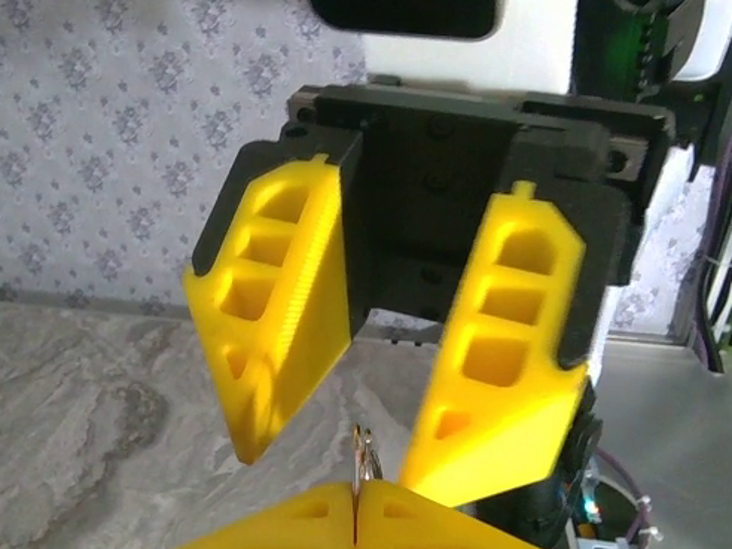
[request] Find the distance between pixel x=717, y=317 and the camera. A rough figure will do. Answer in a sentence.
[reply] Relative to the camera, pixel x=717, y=317 sits at a depth of 70 cm.
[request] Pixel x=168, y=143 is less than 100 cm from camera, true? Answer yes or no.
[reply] yes
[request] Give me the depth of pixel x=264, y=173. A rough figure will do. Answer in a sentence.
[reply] From the lens, pixel x=264, y=173 is about 13 cm away.
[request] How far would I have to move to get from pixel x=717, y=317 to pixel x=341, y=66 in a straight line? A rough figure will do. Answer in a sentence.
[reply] The distance separating pixel x=717, y=317 and pixel x=341, y=66 is roughly 53 cm.
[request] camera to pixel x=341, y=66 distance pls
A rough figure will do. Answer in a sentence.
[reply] Along the camera's viewing axis, pixel x=341, y=66 is 67 cm out.
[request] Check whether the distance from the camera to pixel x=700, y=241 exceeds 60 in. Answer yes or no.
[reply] no
